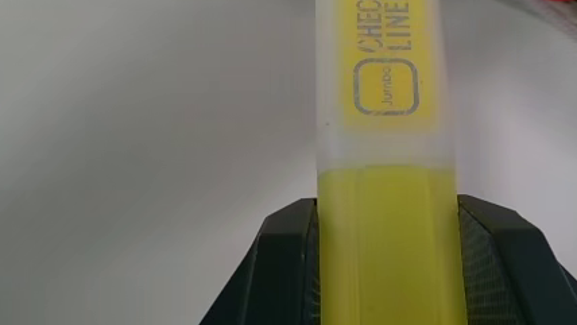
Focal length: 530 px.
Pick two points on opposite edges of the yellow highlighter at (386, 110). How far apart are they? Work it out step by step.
Real size ≈ 2.3 cm
Endpoints: (319, 112), (447, 109)
Size in the image = √((447 − 319)² + (112 − 109)²) = 128 px
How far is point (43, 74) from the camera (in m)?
0.173
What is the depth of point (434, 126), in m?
0.096
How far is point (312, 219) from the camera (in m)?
0.086
